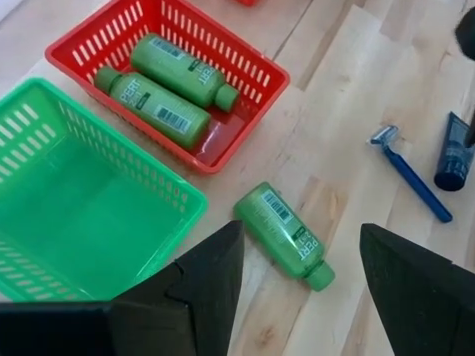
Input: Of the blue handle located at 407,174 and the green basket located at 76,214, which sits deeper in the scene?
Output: The blue handle
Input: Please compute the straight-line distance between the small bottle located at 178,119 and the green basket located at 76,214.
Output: 4.3 inches
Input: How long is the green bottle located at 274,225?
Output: 3.8 inches
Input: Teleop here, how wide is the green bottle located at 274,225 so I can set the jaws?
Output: 1.4 inches
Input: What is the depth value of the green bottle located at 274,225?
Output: 10.1 inches
